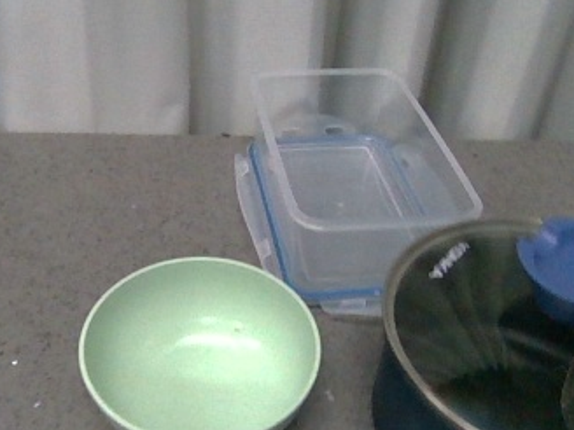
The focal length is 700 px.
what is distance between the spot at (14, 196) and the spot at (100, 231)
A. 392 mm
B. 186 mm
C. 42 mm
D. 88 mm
D
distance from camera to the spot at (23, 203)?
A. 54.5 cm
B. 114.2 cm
A
